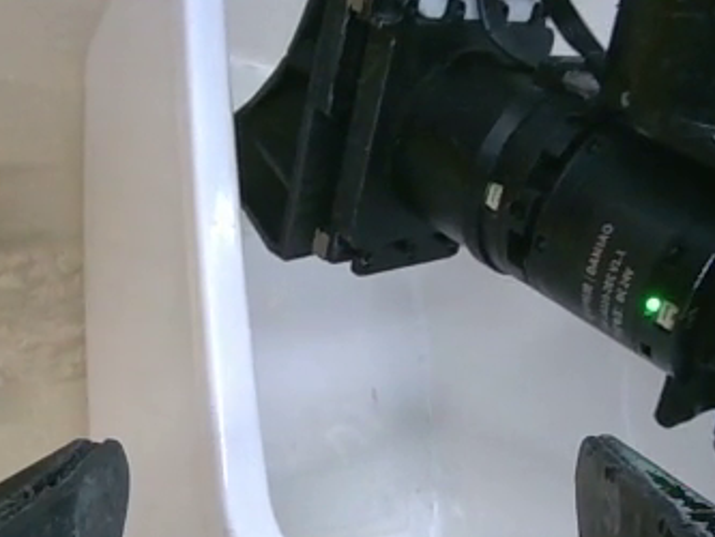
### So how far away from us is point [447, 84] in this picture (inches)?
10.4

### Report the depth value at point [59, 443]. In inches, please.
15.5

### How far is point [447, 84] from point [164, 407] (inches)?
5.5

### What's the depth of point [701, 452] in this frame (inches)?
14.3

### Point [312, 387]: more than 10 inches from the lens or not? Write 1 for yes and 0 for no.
1

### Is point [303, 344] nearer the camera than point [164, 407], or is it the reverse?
point [164, 407]

